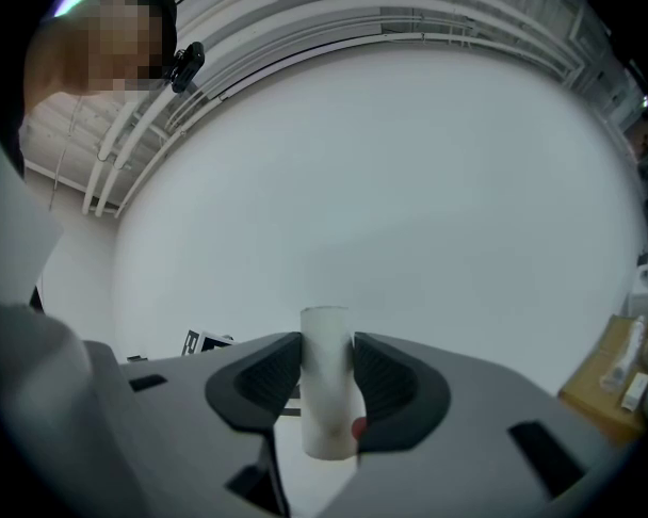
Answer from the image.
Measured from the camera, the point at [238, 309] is 41.3 cm away.
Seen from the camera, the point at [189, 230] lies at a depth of 53.1 cm.
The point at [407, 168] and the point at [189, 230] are 78.9 cm apart.
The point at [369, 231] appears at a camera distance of 35.1 cm.
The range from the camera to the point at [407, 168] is 34.5 cm.
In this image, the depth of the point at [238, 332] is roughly 40.4 cm.
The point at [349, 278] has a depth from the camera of 34.8 cm.
